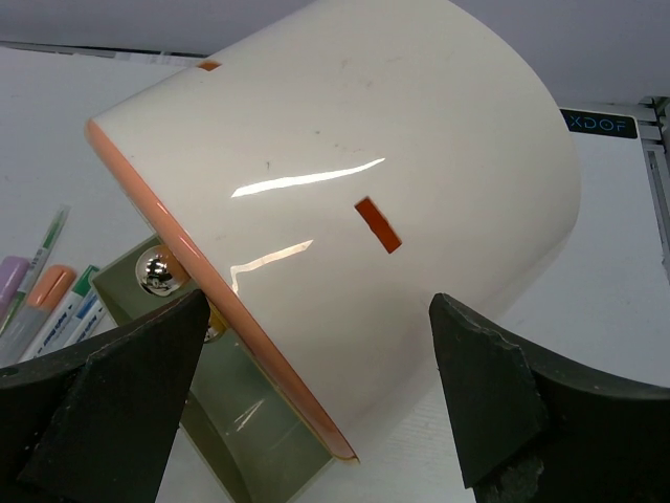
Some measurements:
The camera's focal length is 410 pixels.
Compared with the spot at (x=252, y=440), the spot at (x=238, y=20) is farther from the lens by 16.3 cm.
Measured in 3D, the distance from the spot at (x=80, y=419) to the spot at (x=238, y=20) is 54.1 cm.
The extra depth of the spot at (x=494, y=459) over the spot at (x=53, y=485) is 2.3 cm.
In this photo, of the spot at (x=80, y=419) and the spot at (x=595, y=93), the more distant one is the spot at (x=595, y=93).
